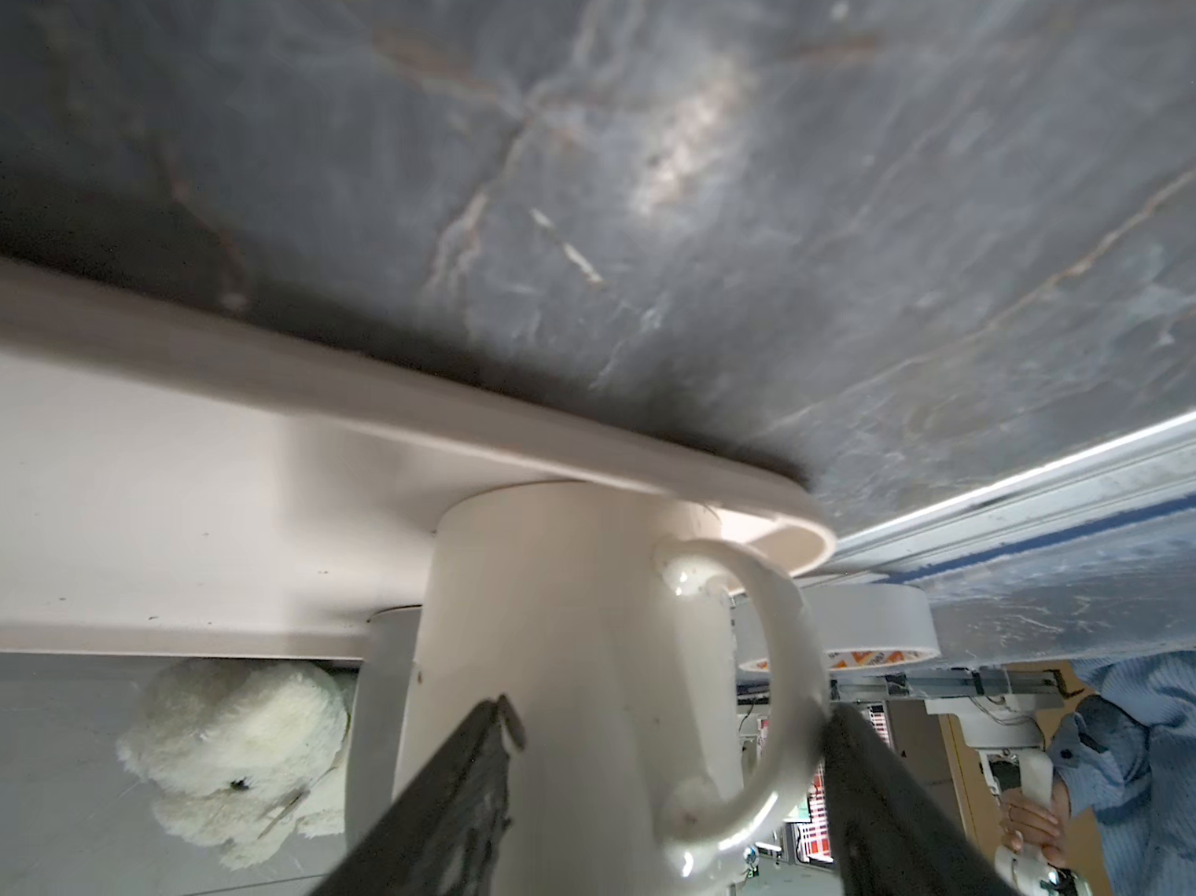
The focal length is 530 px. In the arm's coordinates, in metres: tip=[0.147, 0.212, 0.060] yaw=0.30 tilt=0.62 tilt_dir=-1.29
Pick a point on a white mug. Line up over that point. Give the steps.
White mug: at (575, 612)
Going straight down, the gripper lands at: (658, 726)
Gap right in the image: about -0.016 m
Gap up in the image: about 0.002 m
Image right, in the arm's axes = (cos(yaw), sin(yaw)) = (cos(0.30), sin(0.30)) = (0.955, 0.296)
Image up, in the arm's axes = (-sin(yaw), cos(yaw)) = (-0.296, 0.955)
Move = gap right * image right + gap up * image up = -0.016 * (0.955, 0.296) + 0.002 * (-0.296, 0.955) = (-0.016, -0.003) m
New position = tip + move = (0.147, 0.212) + (-0.016, -0.003) = (0.131, 0.209) m
Distance to move = sqrt((-0.016)^2 + (-0.003)^2) = 0.016 m
Lined up before the move (within 0.02 m)? 0.016 < 0.02, so yes
